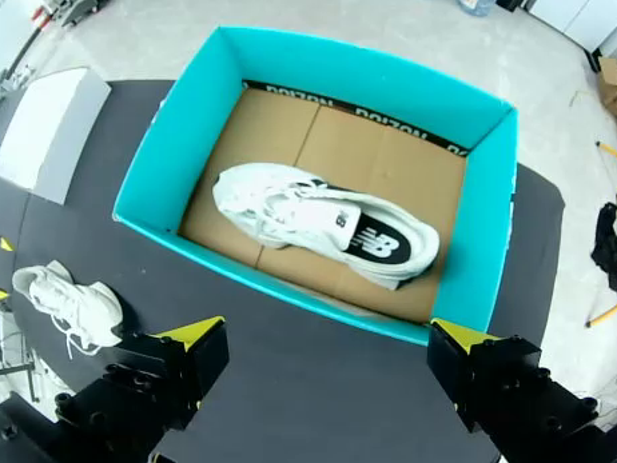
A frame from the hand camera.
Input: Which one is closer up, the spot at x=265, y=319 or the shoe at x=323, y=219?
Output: the shoe at x=323, y=219
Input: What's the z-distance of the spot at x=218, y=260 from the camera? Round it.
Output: about 30 cm
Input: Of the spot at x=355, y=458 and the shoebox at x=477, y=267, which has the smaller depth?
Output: the shoebox at x=477, y=267
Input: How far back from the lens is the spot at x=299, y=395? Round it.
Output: about 36 cm
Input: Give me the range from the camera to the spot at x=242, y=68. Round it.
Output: about 38 cm
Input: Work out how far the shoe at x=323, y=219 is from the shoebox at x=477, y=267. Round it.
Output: about 18 cm
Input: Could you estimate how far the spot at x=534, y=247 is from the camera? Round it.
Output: about 37 cm
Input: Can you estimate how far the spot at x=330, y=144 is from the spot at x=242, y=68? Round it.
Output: about 19 cm
